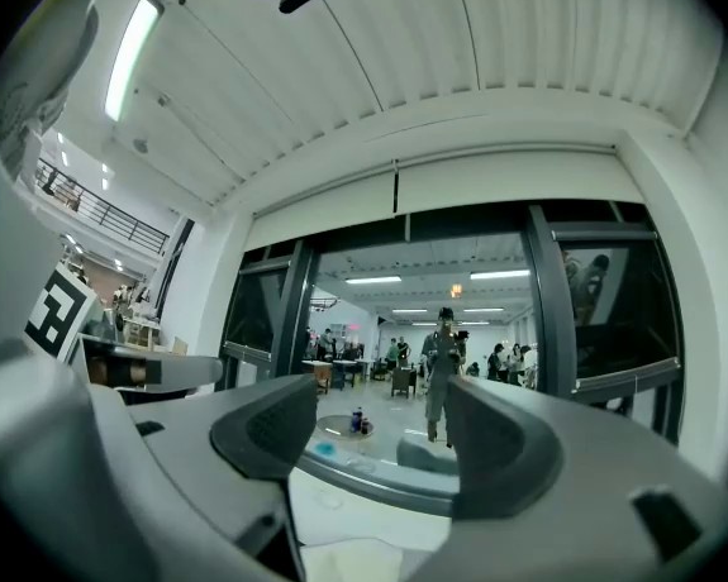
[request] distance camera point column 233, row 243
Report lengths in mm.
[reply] Somewhere near 1821 mm.
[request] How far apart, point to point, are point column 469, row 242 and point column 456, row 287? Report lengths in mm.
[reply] About 1727 mm apart.
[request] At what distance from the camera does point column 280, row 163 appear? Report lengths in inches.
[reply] 62 in, roughly.
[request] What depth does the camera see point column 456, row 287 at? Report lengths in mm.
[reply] Maybe 4068 mm.
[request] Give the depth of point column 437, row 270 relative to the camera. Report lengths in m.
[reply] It's roughly 3.40 m from the lens.
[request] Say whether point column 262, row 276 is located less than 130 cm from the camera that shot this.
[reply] nope
